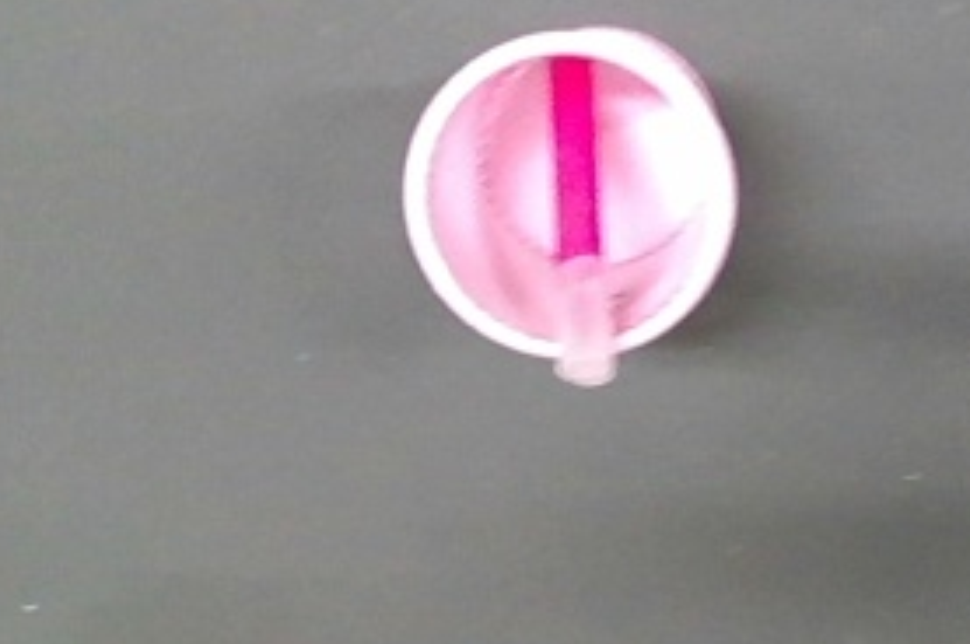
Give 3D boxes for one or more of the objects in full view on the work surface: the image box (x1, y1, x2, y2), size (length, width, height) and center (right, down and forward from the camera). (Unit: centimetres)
1. pink cup: [403, 28, 735, 385], [9.1, 9.0, 9.6], [3.2, -4.4, 42.5] cm

